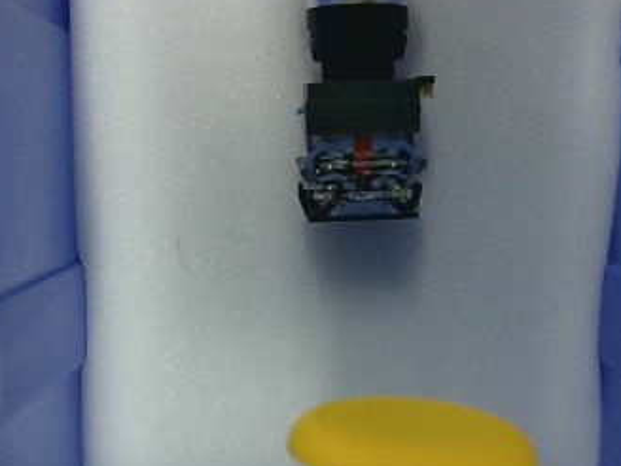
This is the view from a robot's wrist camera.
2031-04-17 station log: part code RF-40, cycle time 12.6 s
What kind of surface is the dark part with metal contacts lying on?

It is lying on a pale, foam-like surface with blue sides around it.

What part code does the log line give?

RF-40

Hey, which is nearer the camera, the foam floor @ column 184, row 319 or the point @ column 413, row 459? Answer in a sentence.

The point @ column 413, row 459 is in front.

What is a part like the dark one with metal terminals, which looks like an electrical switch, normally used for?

A part like that is normally used to open or close an electrical circuit.

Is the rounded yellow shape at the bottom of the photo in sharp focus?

No, it looks smooth and blurry.

